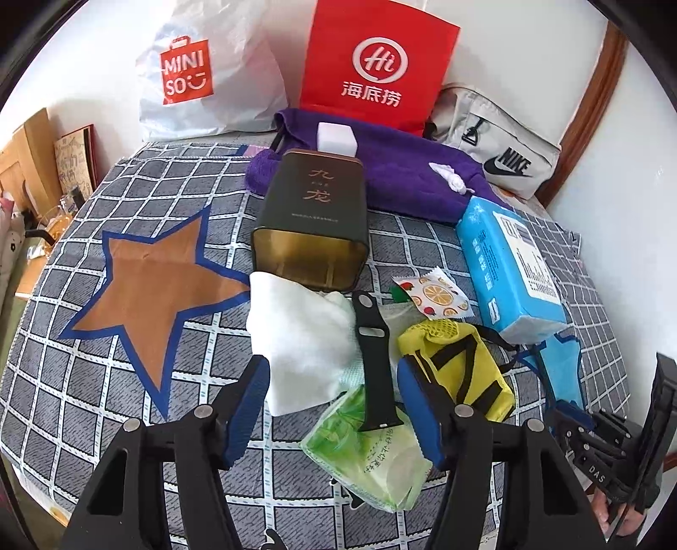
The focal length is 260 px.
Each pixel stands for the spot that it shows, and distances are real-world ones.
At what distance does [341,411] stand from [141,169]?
0.369m

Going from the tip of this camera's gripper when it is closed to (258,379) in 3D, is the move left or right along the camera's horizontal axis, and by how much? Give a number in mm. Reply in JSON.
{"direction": "left", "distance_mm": 30}

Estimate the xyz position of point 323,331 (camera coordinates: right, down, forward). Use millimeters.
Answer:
(-6, 21, 143)

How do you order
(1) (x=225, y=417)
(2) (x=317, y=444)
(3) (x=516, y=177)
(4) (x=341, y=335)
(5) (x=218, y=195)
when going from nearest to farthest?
(1) (x=225, y=417) → (2) (x=317, y=444) → (4) (x=341, y=335) → (5) (x=218, y=195) → (3) (x=516, y=177)

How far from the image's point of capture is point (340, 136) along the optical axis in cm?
31.5

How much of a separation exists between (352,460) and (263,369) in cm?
7.5

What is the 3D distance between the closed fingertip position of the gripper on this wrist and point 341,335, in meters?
0.022

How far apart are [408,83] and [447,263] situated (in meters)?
0.312

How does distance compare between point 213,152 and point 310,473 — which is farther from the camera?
point 213,152

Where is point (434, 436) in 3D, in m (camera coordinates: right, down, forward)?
(0.031, 0.045, 0.068)

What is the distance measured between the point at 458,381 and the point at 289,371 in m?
0.115

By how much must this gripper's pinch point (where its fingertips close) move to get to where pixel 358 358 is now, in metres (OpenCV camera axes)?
(0.015, 0.004, 0.022)

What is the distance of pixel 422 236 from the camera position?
27.3cm

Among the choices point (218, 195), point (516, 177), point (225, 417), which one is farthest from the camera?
point (516, 177)

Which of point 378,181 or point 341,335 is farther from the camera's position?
point 378,181

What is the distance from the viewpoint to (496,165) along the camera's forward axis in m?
0.396

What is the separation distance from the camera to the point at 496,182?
43.3 cm

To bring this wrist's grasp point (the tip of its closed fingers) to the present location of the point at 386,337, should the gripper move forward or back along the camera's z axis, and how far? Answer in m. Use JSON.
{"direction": "forward", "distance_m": 0.035}

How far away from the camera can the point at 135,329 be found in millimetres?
155

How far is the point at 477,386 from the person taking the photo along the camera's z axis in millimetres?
161

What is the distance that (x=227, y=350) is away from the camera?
16.6 centimetres

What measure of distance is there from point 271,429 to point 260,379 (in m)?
0.068

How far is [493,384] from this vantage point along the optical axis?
0.162m

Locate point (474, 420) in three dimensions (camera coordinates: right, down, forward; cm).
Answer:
(4.5, 4.0, 6.7)

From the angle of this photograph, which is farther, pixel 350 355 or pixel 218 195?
pixel 218 195

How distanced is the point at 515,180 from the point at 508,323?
0.425 meters

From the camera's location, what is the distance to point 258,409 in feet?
0.300
